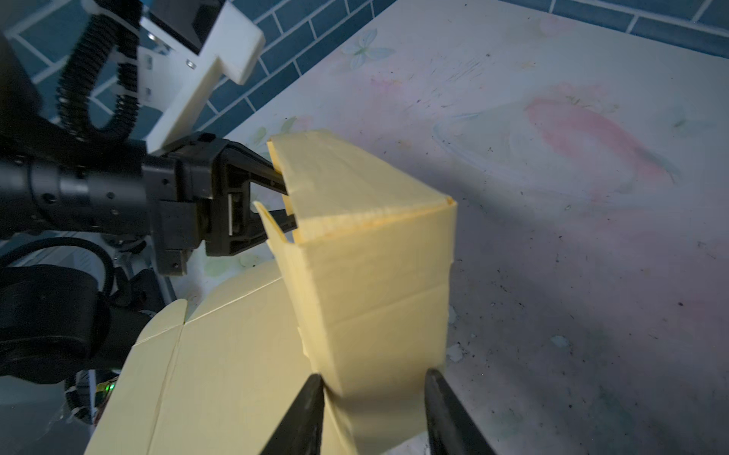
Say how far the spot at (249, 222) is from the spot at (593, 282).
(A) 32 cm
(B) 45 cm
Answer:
(A) 32 cm
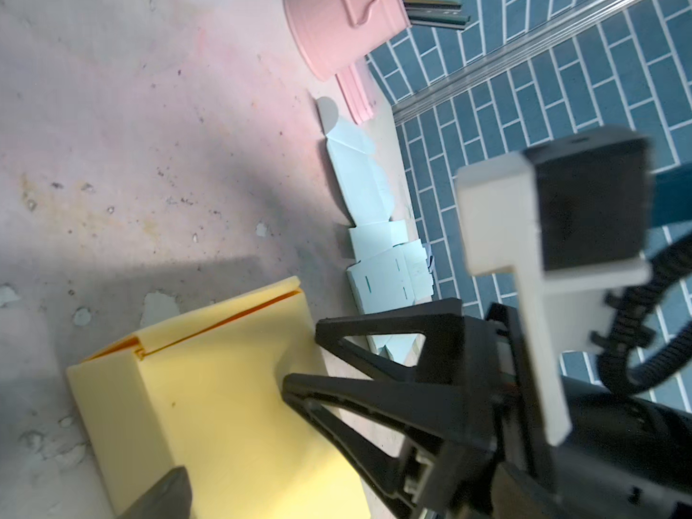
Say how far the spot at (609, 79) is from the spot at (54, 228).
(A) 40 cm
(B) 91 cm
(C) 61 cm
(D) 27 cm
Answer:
(B) 91 cm
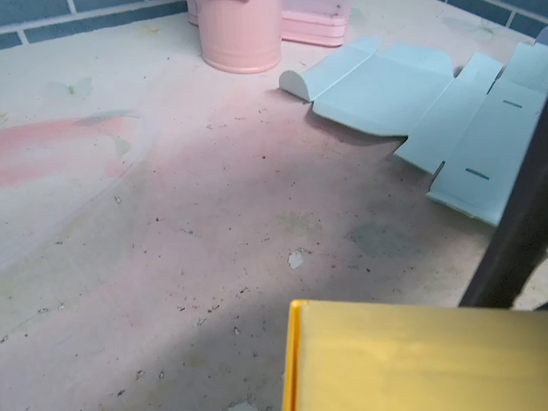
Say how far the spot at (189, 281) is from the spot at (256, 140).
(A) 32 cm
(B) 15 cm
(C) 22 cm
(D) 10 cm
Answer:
(B) 15 cm
